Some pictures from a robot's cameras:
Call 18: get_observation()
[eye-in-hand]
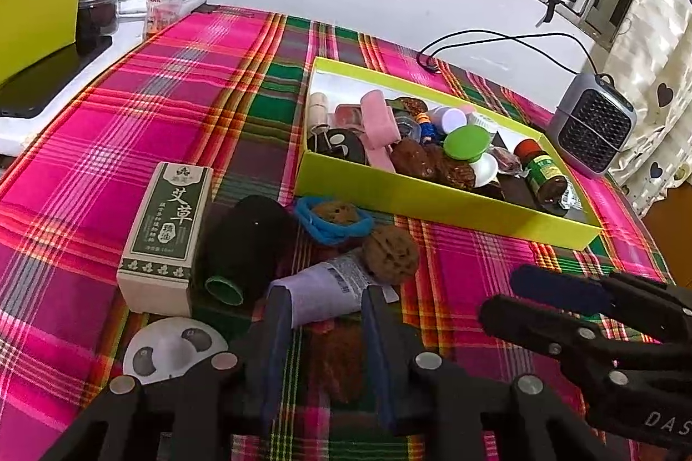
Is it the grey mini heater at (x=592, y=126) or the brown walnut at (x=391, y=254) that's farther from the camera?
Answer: The grey mini heater.
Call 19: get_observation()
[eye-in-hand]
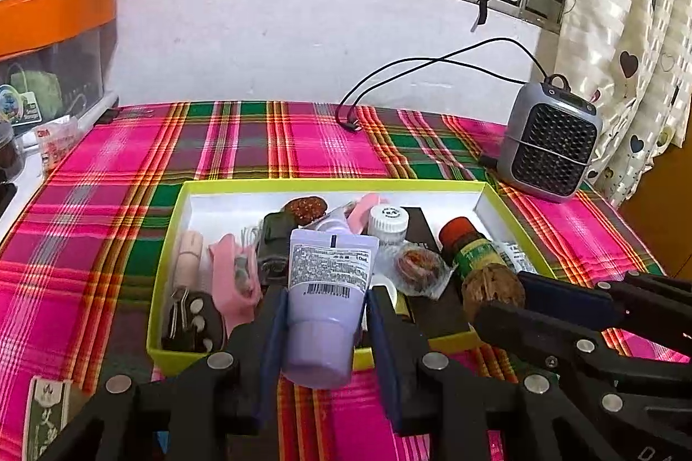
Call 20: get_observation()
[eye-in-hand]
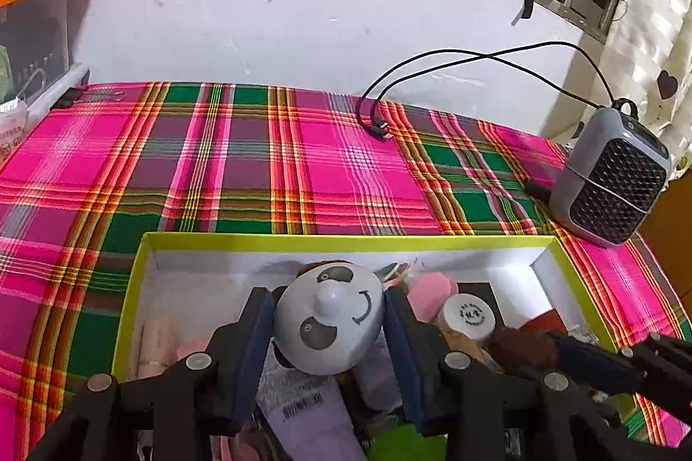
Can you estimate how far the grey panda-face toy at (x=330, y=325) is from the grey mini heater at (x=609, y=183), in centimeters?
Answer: Around 30.1 centimeters.
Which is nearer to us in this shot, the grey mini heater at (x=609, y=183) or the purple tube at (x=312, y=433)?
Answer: The purple tube.
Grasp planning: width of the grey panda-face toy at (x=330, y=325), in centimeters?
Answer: Around 3.7 centimeters.
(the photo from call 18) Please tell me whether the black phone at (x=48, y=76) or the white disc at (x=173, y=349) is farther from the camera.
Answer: The black phone.
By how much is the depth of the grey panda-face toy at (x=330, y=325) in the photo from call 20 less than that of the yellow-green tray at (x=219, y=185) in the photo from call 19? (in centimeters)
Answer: 15.6 centimeters.
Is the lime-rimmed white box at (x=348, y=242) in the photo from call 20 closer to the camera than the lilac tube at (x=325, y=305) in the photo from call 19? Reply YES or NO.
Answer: NO.
